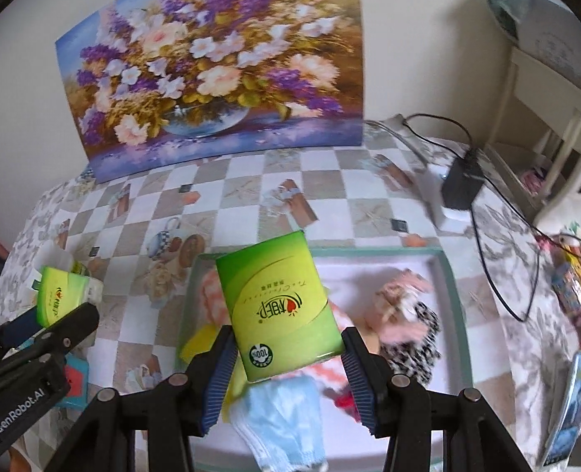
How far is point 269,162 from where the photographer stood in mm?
421

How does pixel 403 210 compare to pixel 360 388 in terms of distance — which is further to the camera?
pixel 403 210

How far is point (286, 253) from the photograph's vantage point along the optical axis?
119 millimetres

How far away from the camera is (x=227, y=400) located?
180 mm

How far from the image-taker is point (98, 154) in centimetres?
42.6

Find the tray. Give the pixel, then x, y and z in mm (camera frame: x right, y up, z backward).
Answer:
[453,304], at (180, -70, -229)

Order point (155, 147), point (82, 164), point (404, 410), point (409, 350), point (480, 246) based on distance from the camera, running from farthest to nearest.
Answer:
point (82, 164)
point (155, 147)
point (480, 246)
point (409, 350)
point (404, 410)

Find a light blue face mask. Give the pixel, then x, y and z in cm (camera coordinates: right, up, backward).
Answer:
(282, 416), at (-0.6, -14.2, -16.4)

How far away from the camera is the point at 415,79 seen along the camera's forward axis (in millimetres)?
402

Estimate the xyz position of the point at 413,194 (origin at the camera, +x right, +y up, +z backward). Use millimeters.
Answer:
(188, 68, -355)

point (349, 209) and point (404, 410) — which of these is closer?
point (404, 410)

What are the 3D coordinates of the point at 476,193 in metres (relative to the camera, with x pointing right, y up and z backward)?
(0.242, 0.063, -0.265)

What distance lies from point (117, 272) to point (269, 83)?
38.4 cm

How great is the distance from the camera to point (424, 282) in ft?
0.728

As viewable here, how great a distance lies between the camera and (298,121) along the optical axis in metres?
0.414

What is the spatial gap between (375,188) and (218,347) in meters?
0.334

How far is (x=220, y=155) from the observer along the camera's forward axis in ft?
1.508

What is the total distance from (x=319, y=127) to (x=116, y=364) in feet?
1.571

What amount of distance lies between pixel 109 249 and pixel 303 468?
16.40 inches

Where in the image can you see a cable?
(476, 232)
